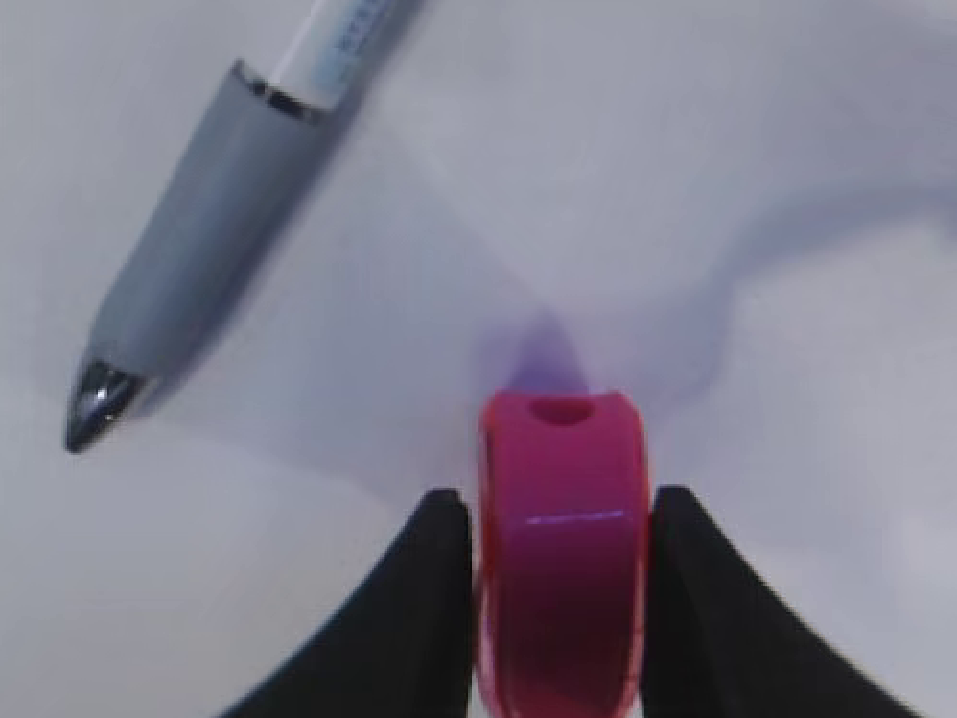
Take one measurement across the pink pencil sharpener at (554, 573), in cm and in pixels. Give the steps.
True span ≈ 1.9 cm
Edges: (480, 572), (645, 576)
Span in the image = √((645 − 480)² + (576 − 572)²) = 165 px
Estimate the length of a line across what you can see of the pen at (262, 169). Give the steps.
True span ≈ 1.6 cm
Edges: (198, 129), (304, 195)
Span in the image = √((304 − 198)² + (195 − 129)²) = 125 px
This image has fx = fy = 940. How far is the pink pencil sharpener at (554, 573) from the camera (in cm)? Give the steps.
Distance = focal length × true span ÷ span in the image = 940 × 1.9 ÷ 165 = 10.8 cm
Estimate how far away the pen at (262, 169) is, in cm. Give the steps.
Distance = focal length × true span ÷ span in the image = 940 × 1.6 ÷ 125 = 12.0 cm
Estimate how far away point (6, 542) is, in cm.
13.7
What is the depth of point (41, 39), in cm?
11.0
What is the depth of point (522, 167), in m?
0.12
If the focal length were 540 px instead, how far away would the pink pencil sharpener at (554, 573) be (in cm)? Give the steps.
Distance = focal length × true span ÷ span in the image = 540 × 1.9 ÷ 165 = 6.2 cm
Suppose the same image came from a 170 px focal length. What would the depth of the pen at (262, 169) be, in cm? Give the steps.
Distance = focal length × true span ÷ span in the image = 170 × 1.6 ÷ 125 = 2.2 cm
